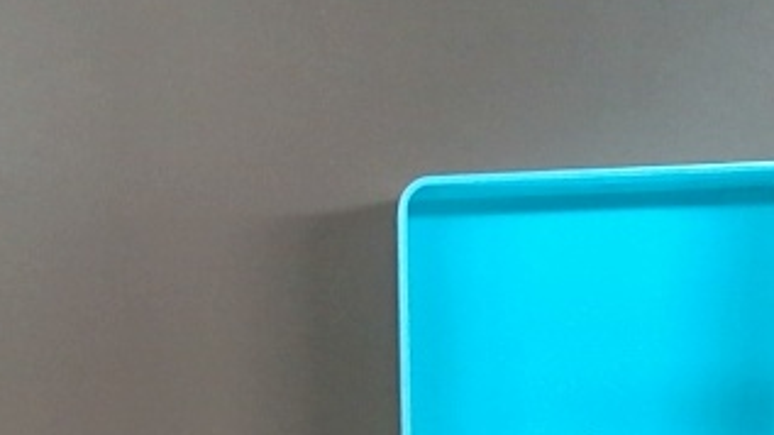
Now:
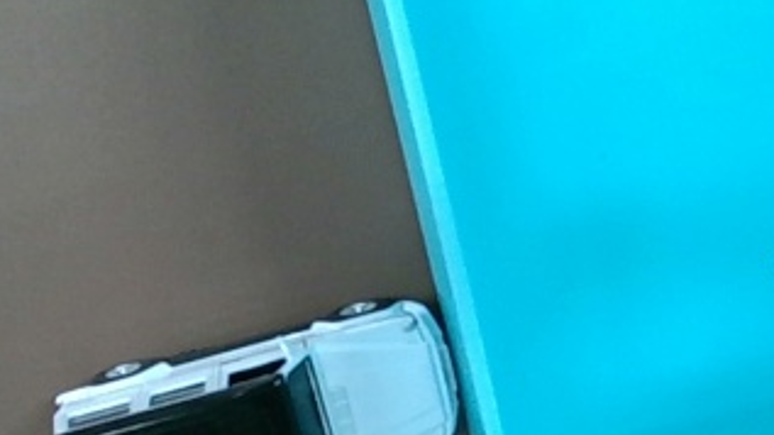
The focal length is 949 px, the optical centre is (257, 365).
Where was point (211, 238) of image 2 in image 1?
[283, 358]
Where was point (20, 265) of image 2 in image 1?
[177, 348]
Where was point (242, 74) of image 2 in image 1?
[321, 278]
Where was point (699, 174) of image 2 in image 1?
[550, 385]
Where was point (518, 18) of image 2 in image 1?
[471, 284]
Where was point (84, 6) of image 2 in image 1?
[247, 224]
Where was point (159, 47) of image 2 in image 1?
[281, 254]
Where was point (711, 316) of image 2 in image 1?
out of view
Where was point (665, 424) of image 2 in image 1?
out of view
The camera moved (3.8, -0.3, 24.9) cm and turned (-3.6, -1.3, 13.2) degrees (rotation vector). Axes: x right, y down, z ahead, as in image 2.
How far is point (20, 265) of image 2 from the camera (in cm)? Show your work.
Same point in image 1: (177, 348)
Lens distortion: small
Corrected for the turn = (177, 348) rotated by (3.6, 1.3, -13.2) degrees = (190, 305)
Disparity in x = 190 - 20 = 170 px
Pixels from centre = 190 - 257 = -67 px
Depth = (focal length · move right - pixels from centre · move ahead) / disparity = (949 · 3.8 - (-67) · 24.9) / 170 = (3606.2 - (-1668.3)) / 170 = 5274.5 / 170 = 31.0 cm
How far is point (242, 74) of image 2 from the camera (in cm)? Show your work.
Same point in image 1: (321, 278)
Lens distortion: small
Corrected for the turn = (321, 278) rotated by (3.6, 1.3, -13.2) degrees = (314, 203)
Disparity in y = 203 - 74 = 129 px
Pixels from centre = 203 - 365 = -162 px
Depth = (focal length · move down - pixels from centre · move ahead) / disparity = (949 · (-0.3) - (-162) · 24.9) / 129 = (-284.7 - (-4033.8)) / 129 = 3749.1 / 129 = 29.1 cm
